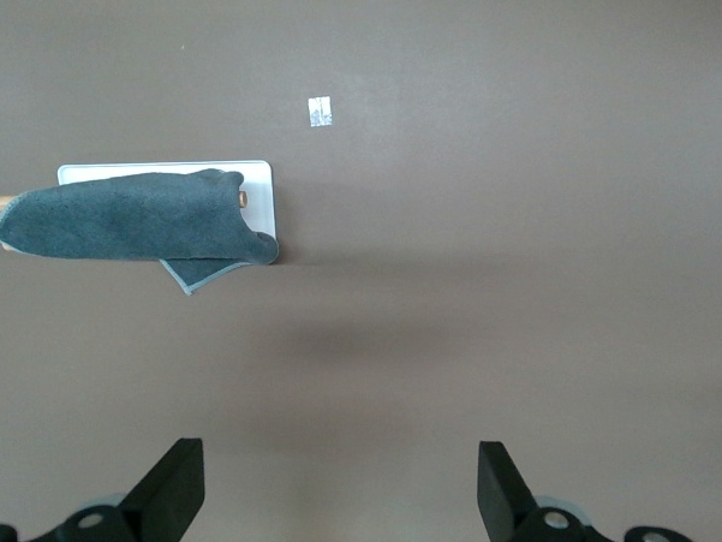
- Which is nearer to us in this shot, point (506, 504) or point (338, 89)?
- point (506, 504)
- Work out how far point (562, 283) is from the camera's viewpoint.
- 56.0 centimeters
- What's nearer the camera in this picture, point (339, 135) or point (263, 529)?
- point (339, 135)
